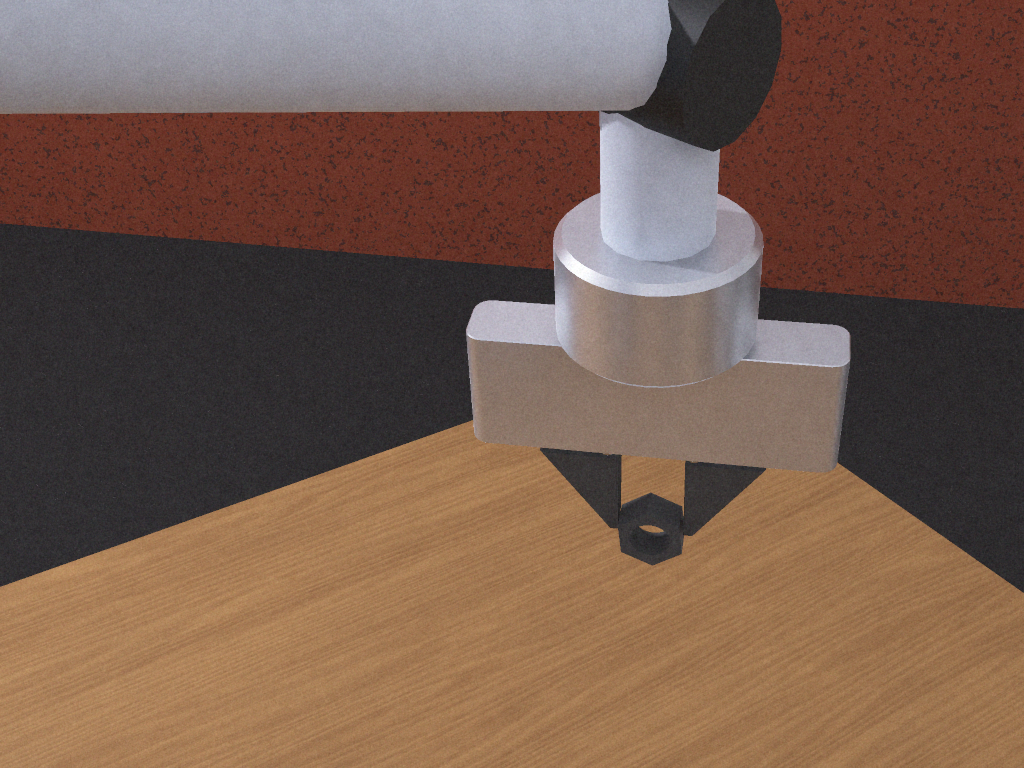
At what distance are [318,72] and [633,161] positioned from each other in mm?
161

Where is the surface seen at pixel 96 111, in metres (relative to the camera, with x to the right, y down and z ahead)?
(-0.089, -0.058, 0.296)

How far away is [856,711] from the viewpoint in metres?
0.836

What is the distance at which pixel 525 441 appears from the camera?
551mm

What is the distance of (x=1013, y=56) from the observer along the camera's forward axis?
93.69 inches

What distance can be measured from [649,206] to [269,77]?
18.5cm

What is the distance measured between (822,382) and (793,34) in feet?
6.638

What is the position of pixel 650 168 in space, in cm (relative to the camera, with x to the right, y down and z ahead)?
(4.6, -7.1, 45.8)

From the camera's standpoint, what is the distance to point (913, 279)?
8.621 ft

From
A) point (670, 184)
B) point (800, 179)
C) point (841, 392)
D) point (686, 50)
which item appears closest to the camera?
point (686, 50)

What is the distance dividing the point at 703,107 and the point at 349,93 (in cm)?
13.9

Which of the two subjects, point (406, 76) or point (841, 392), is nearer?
point (406, 76)

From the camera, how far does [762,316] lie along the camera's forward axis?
101.40 inches

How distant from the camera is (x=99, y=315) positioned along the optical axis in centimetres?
249.3

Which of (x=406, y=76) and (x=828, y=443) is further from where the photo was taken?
(x=828, y=443)

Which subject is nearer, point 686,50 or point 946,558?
point 686,50

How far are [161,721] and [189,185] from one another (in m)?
2.010

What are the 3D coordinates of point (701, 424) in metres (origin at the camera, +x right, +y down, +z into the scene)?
(0.072, 0.015, 0.528)

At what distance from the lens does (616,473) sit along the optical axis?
560 mm

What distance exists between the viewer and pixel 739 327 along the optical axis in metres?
0.490

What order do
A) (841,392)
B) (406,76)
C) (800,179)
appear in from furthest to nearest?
(800,179)
(841,392)
(406,76)

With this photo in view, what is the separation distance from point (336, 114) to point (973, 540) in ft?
4.428

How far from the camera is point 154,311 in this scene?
251.2 cm
